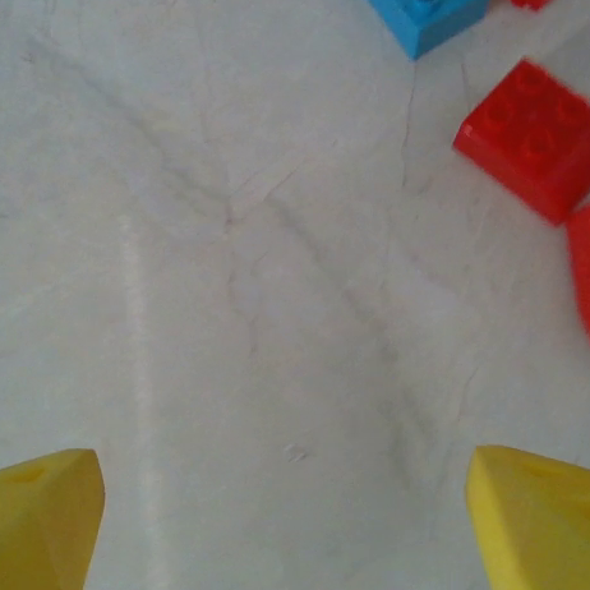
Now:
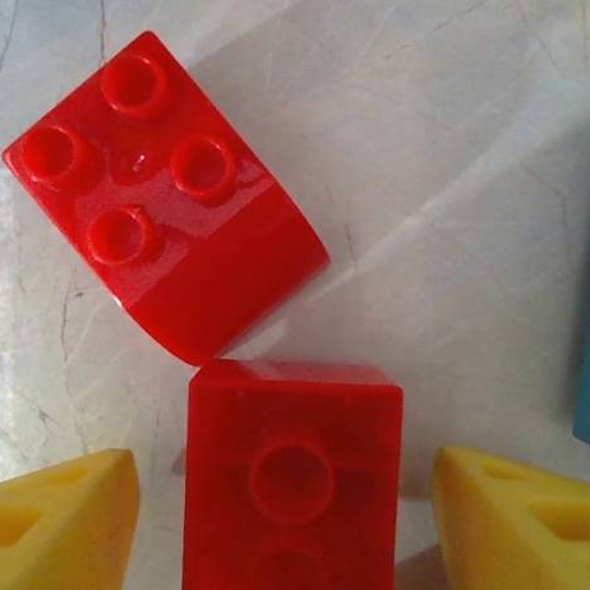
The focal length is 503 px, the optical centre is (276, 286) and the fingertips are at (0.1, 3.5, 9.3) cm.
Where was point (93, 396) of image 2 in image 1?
[492, 253]
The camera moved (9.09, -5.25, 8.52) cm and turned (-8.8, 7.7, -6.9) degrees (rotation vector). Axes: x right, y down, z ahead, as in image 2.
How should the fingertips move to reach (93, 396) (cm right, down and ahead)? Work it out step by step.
Same point in image 1: (492, 253)
Lens distortion: small
Without the rotation = (492, 253) rotated by (8.8, -7.7, 6.9) degrees = (426, 199)
Shift in x = 426 - 93 = 333 px
Pixels from centre = 426 - 276 = 150 px
Depth = (focal length * move right - pixels from centre * move ahead) / shift = (503 * 9.09 - 150 * 8.52) / 333 = (4572.27 - 1278) / 333 = 3294.27 / 333 = 9.9 cm
Right of the camera = (x - centre x) * depth / focal length = (93 - 276) * 9.9 / 503 = -3.6 cm
Down from the camera = (y - centre y) * depth / focal length = (396 - 286) * 9.9 / 503 = 2.2 cm
Offset = (right, down, depth) - fingertips = (-3.6, 2.2, 9.9) - (0.1, 3.5, 9.3) = (-3.7, -1.3, 0.6) cm
Is that point where the fingertips would close? maybe
